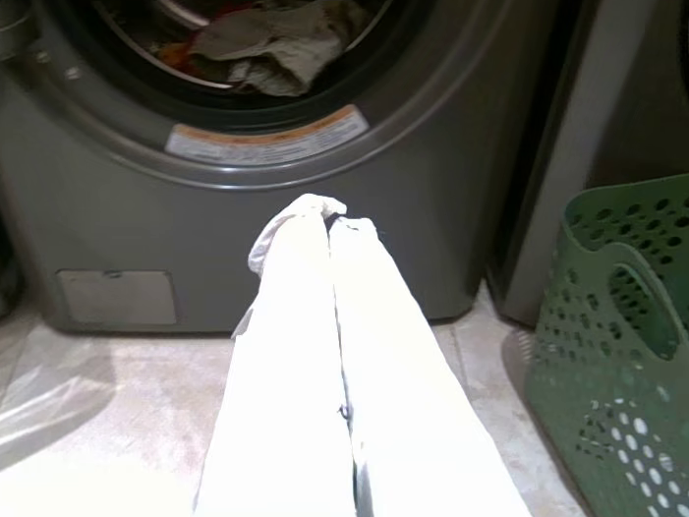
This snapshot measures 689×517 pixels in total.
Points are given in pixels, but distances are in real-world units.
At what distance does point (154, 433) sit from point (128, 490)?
0.269ft

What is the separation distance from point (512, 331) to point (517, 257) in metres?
0.128

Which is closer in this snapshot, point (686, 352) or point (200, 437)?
point (686, 352)

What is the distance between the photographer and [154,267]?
2.650 feet

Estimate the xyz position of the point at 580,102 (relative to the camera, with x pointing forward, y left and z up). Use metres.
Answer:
(0.744, -0.256, 0.172)

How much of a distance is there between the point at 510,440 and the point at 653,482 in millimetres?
221

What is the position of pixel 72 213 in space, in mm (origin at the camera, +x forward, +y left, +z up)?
(740, 331, 54)

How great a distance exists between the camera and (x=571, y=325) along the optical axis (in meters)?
0.717

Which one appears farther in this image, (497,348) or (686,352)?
(497,348)

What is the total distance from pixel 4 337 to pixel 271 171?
509mm

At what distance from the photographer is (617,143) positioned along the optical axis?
76.8 cm

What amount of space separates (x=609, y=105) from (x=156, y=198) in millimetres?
516

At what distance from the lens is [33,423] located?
807mm

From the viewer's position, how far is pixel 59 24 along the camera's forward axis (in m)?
0.610

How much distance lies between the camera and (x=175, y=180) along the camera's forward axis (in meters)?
0.720

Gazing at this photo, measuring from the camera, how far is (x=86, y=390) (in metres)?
0.850

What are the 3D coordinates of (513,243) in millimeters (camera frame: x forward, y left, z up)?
(914, -227, 20)

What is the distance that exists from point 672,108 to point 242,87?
46.8 cm

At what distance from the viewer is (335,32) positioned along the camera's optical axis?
71.0 cm

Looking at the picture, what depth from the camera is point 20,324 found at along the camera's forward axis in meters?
0.923

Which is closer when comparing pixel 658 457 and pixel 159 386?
pixel 658 457
